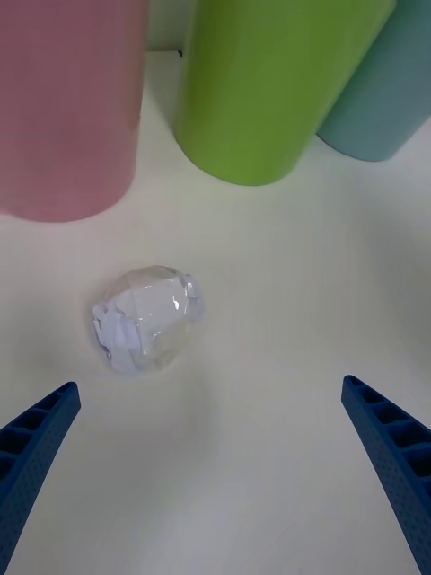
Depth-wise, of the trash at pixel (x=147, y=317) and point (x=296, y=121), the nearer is the trash at pixel (x=147, y=317).
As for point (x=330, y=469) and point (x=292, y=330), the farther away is point (x=292, y=330).
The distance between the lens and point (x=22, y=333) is 25.7 centimeters.
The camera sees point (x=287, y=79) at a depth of 27.2 centimeters.
